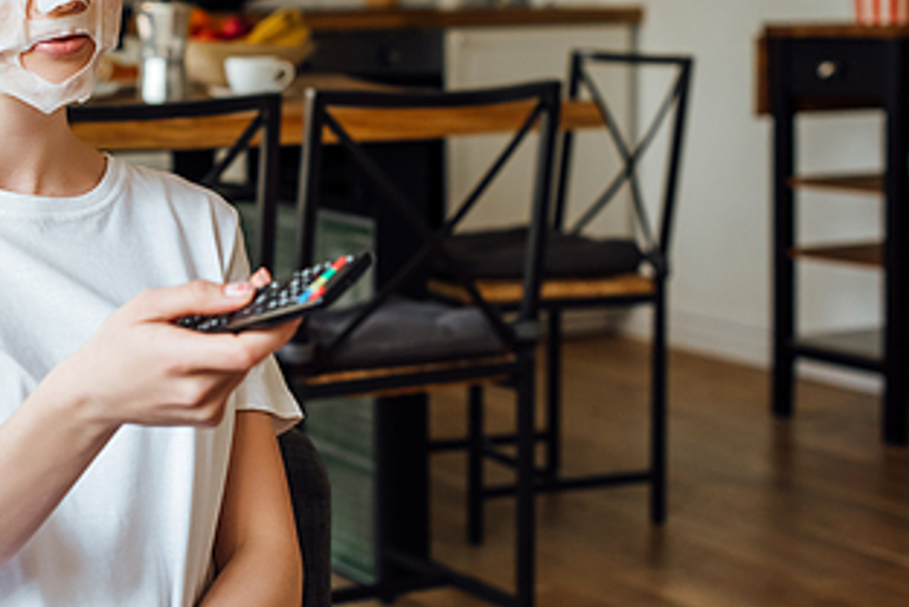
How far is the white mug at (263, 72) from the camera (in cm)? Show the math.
Endpoints: (225, 76), (295, 73)
True size: about 11.4 cm
Size in pixels = sqrt((295 - 225)^2 + (76 - 73)^2) = 70 px
Focal length: about 1560 px
Distance = focal length * true size / size in pixels = 1560 * 11.4 / 70 = 254.1 cm
